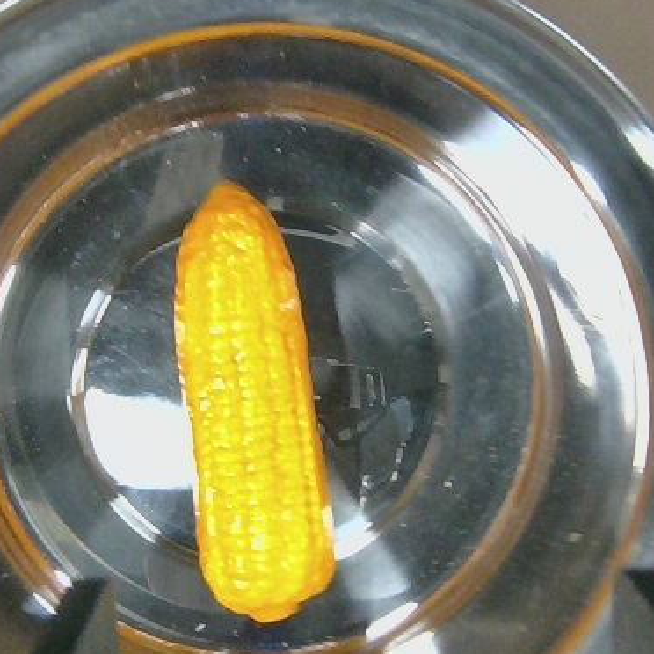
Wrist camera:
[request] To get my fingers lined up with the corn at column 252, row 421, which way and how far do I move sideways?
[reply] Left 27 mm
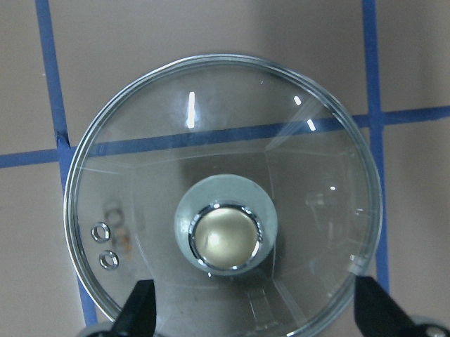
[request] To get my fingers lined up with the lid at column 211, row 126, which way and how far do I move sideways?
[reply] Left 24 mm
